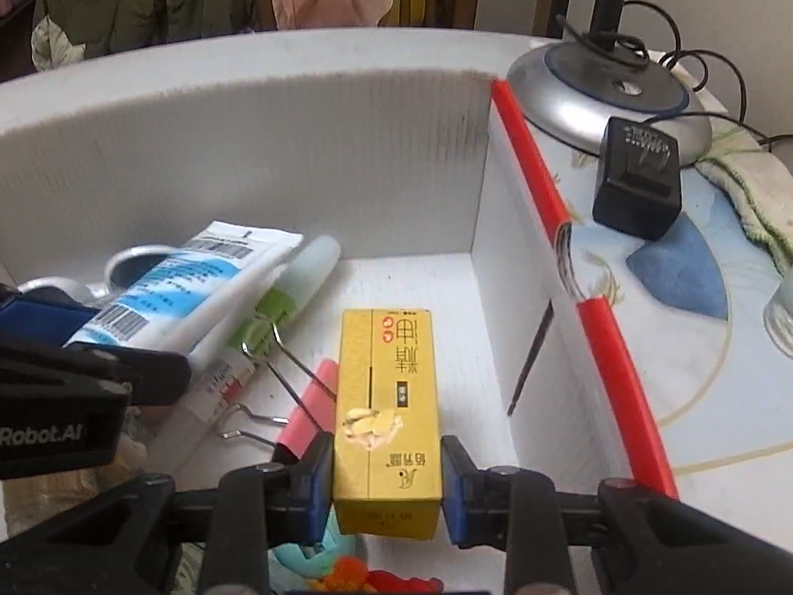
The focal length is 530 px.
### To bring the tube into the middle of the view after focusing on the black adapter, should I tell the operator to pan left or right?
Left.

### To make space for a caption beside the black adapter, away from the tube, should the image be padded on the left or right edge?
Right.

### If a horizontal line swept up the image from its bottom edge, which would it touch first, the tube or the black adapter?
The tube.

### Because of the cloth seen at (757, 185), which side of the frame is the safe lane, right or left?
Left.

